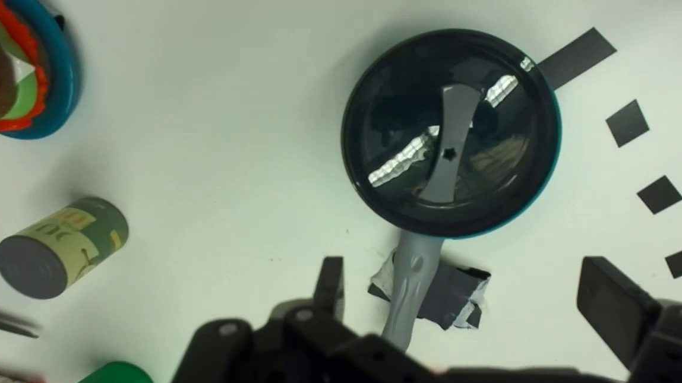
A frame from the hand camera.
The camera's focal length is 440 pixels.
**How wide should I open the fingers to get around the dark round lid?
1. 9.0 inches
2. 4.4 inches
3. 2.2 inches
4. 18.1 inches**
2

